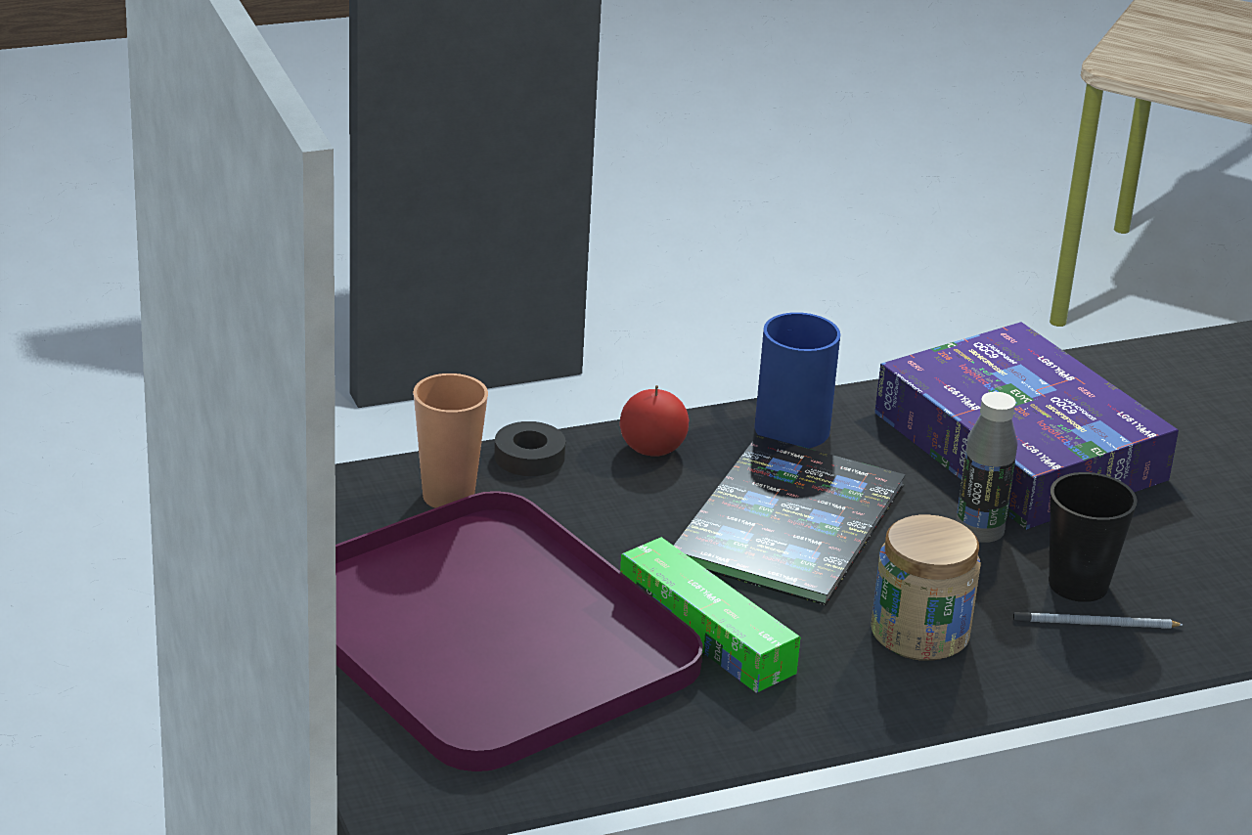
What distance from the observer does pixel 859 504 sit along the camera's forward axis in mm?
2460

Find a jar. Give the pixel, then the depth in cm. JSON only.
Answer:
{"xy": [926, 588], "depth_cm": 223.5}

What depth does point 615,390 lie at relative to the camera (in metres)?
4.198

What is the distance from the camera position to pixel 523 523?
2.420m

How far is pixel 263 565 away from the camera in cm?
200.6

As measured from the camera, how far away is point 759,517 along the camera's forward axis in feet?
7.979

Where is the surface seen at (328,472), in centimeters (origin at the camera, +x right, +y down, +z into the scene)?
(-20.2, 3.8, 182.8)

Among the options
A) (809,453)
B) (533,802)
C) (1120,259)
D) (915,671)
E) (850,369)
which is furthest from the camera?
(1120,259)

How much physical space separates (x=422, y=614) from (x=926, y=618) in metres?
0.427

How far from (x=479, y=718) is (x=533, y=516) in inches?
11.33

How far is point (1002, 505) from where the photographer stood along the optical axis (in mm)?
2423

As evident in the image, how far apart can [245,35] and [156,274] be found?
452 millimetres

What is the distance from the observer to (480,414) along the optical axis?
2.391 m

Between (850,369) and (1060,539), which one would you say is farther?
(850,369)

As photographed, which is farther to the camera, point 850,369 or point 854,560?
point 850,369

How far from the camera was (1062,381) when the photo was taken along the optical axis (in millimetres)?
2577

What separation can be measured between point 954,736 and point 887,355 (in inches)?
85.51

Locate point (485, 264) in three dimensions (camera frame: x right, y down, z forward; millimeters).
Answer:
(-211, -231, 4059)
